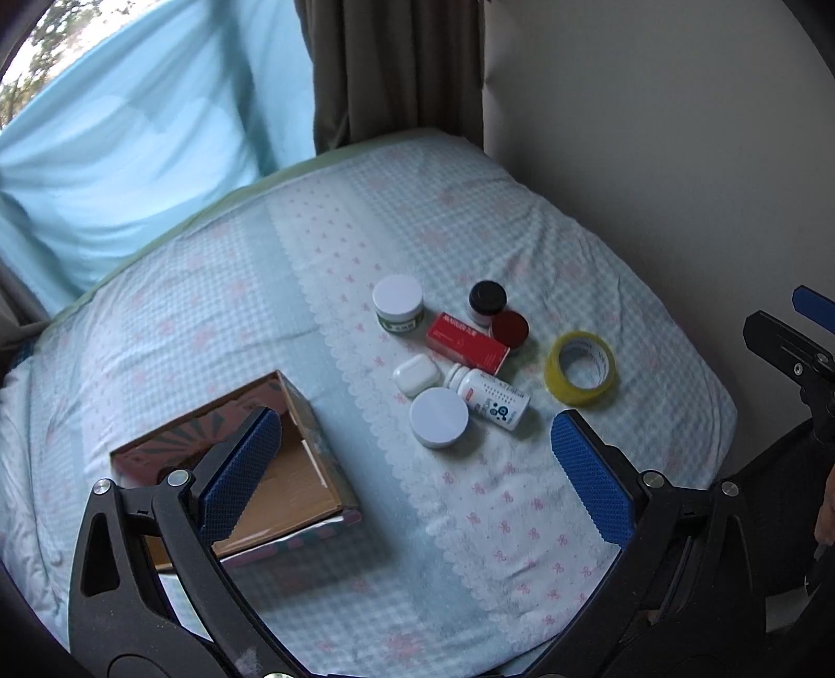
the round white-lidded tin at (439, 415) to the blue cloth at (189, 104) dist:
99.0 cm
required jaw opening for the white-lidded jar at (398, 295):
6.4 cm
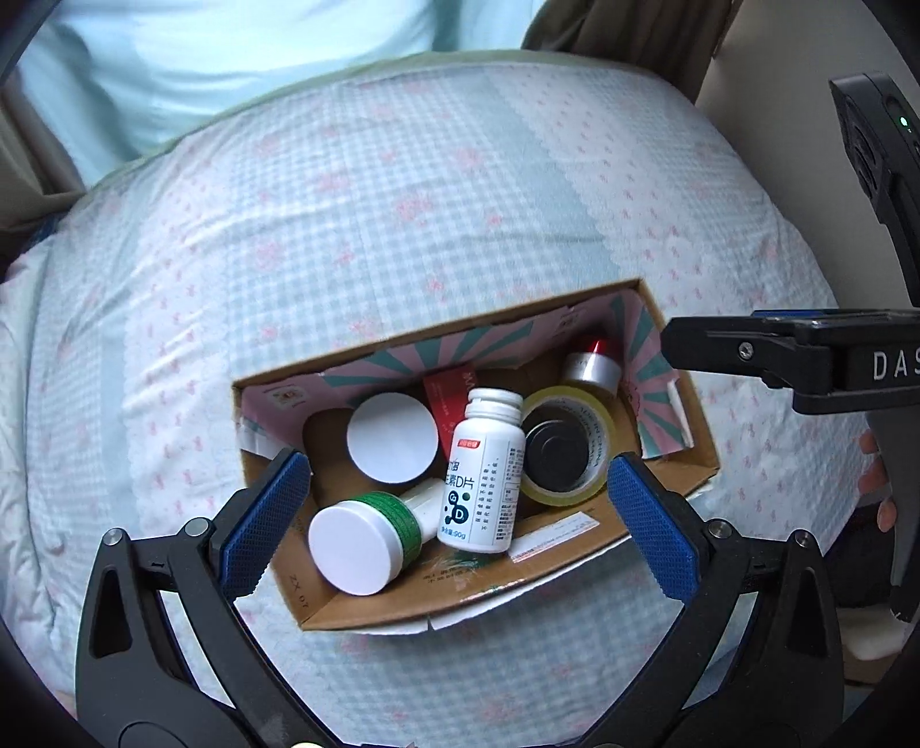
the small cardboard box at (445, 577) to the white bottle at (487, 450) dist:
9.5 cm
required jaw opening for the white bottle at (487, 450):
4.7 cm
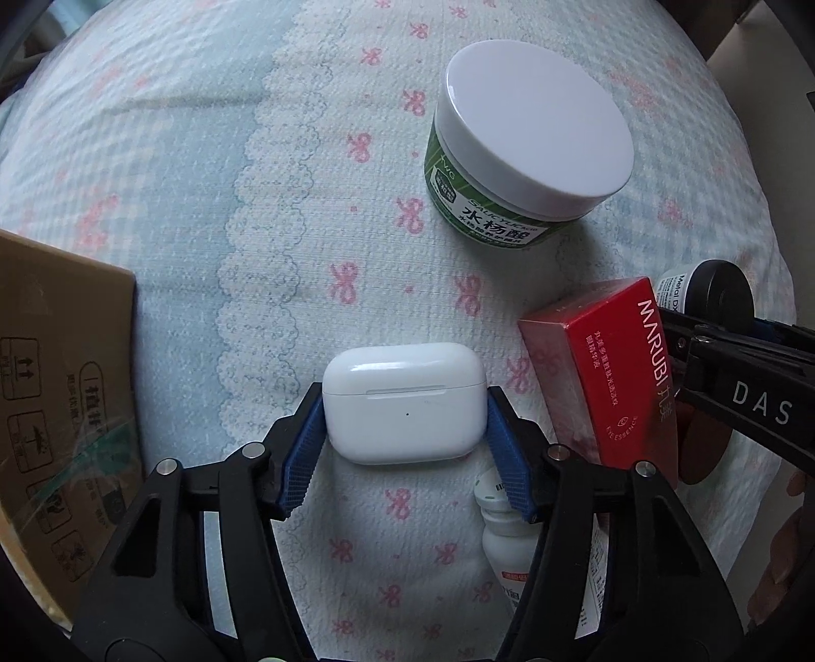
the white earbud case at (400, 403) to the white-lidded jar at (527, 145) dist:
8.7 cm
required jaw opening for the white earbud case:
5.6 cm
